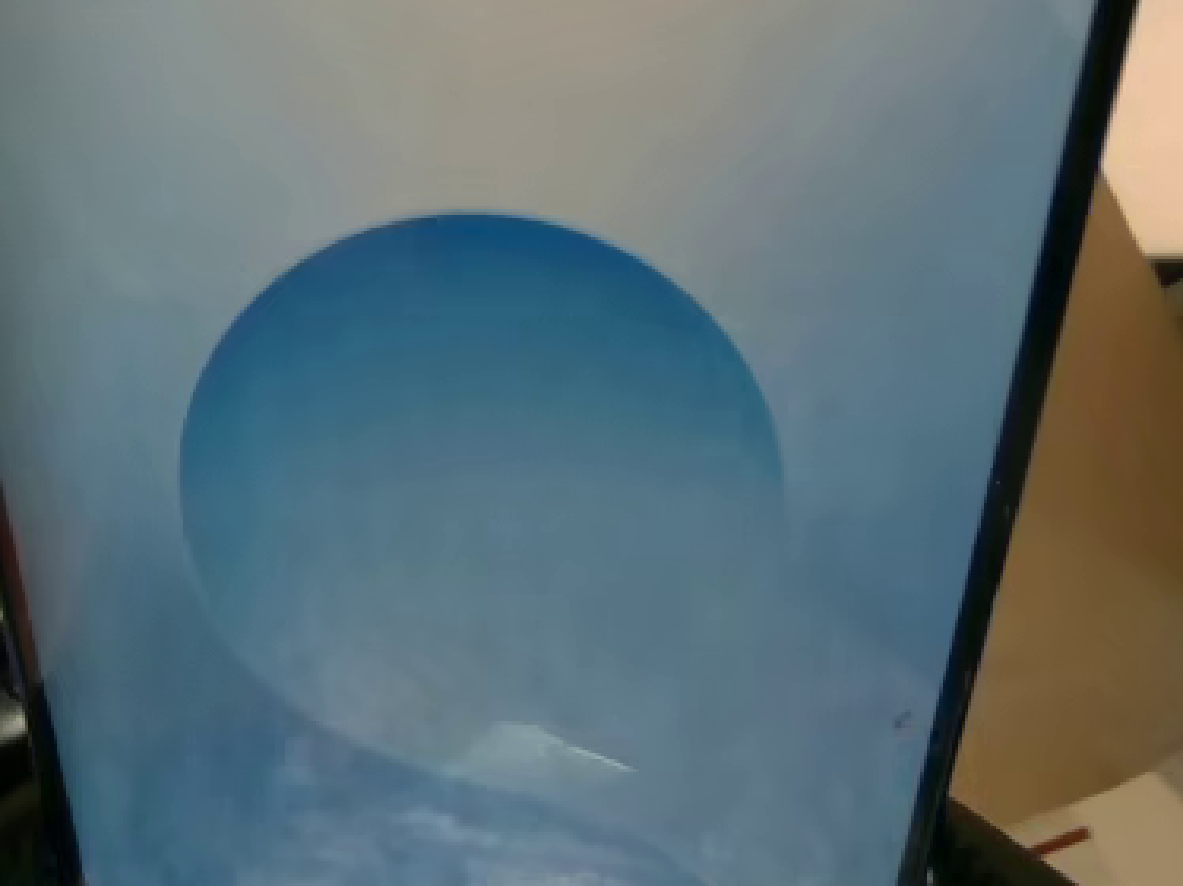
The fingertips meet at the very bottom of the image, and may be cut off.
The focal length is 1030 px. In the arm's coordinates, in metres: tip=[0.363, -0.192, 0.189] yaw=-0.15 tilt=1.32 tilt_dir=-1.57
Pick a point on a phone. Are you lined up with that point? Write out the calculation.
Phone: at (498, 238)
Where the gripper would land, going straight down: (484, 846)
Gap right in the image ≈ 0.029 m
Gap up in the image ≈ 0.018 m
Image right, in the arm's axes = (cos(yaw), sin(yaw)) = (cos(-0.15), sin(-0.15)) = (0.989, -0.149)
Image up, in the arm's axes = (-sin(yaw), cos(yaw)) = (0.149, 0.989)
Move = gap right × image right + gap up × image up = 0.029 × (0.989, -0.149) + 0.018 × (0.149, 0.989) = (0.031, 0.013) m
Target = tip + move = (0.363, -0.192) + (0.031, 0.013) = (0.394, -0.179) m
Distance to move = √(0.031² + 0.013²) = 0.034 m
Lined up (within 0.02 m)? 0.034 ≥ 0.02, so no
